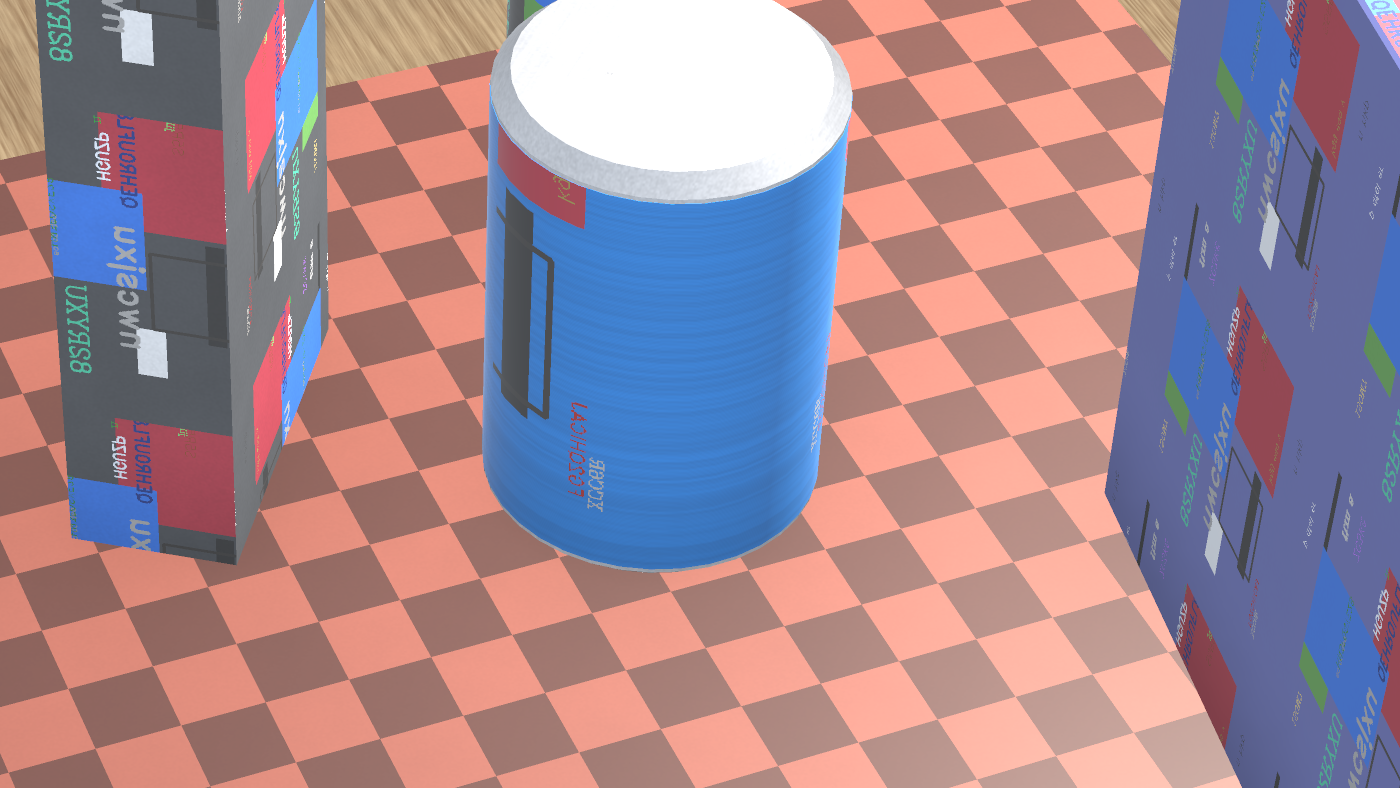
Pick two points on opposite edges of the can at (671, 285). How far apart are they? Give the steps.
Real span ≈ 7.3 cm
Edges: (485, 281), (834, 289)
Span in pixels = √((834 − 485)² + (289 − 281)²) = 349 px
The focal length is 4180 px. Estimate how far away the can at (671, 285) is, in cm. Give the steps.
Depth = focal length × real span / span in pixels = 4180 × 7.3 / 349 = 87.4 cm
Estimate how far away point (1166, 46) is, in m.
2.481
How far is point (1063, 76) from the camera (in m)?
1.039
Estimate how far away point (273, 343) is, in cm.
89.4
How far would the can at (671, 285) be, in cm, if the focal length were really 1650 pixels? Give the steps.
Depth = focal length × real span / span in pixels = 1650 × 7.3 / 349 = 34.5 cm
